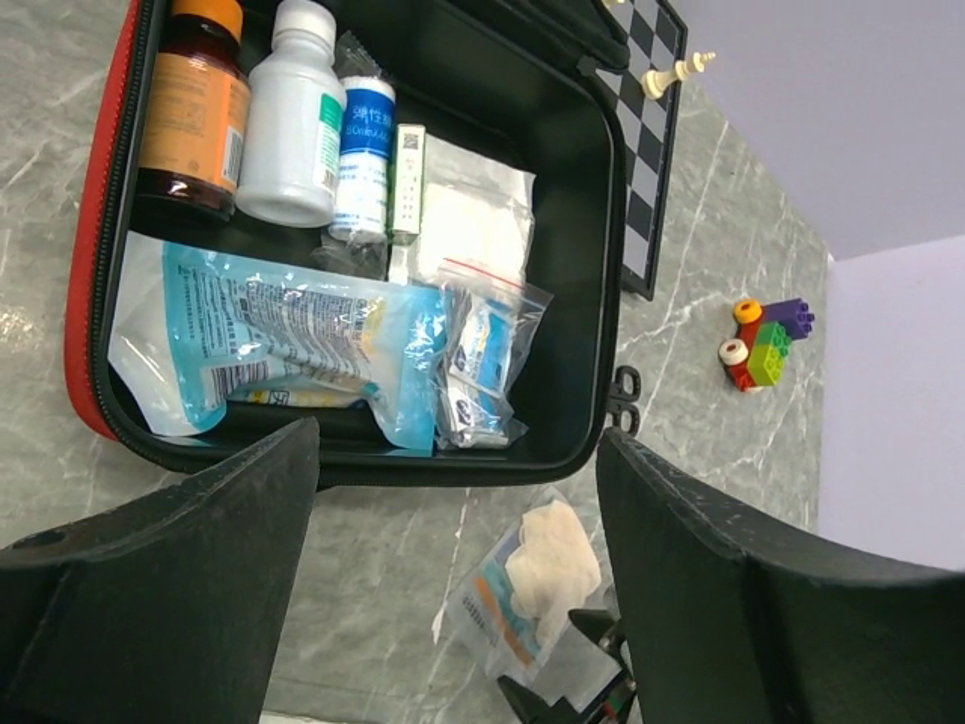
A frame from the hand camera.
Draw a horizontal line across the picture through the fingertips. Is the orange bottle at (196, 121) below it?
No.
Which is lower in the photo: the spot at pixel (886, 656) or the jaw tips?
In the photo, the spot at pixel (886, 656) appears lower than the jaw tips.
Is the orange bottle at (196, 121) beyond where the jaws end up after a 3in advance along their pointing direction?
Yes.
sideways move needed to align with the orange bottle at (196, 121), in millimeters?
Maybe 111mm left.
